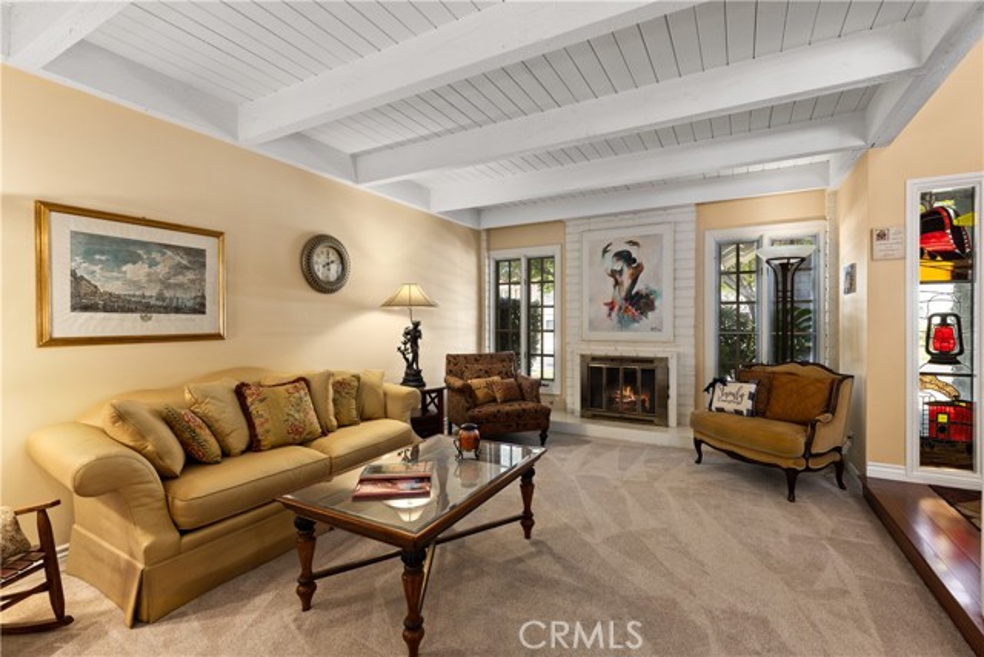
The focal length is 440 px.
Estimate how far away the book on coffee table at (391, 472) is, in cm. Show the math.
Edge pixels: (361, 472), (432, 470)
Actual span ≈ 37.5 cm
Span in pixels = sqrt((432 - 361)^2 + (472 - 470)^2) = 71 px
Distance = focal length * actual span / span in pixels = 440 * 37.5 / 71 = 232.4 cm
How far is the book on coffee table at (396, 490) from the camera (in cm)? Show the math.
Edge pixels: (353, 490), (431, 487)
Actual span ≈ 37.0 cm
Span in pixels = sqrt((431 - 353)^2 + (490 - 487)^2) = 78 px
Distance = focal length * actual span / span in pixels = 440 * 37.0 / 78 = 208.7 cm
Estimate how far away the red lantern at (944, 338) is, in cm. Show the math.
Edge pixels: (944, 312), (944, 364)
Actual span ≈ 37.5 cm
Span in pixels = 364 - 312 = 52 px
Distance = focal length * actual span / span in pixels = 440 * 37.5 / 52 = 317.3 cm
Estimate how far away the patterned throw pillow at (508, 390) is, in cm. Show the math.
Edge pixels: (492, 391), (521, 391)
Actual span ≈ 30.8 cm
Span in pixels = 521 - 492 = 29 px
Distance = focal length * actual span / span in pixels = 440 * 30.8 / 29 = 467.3 cm
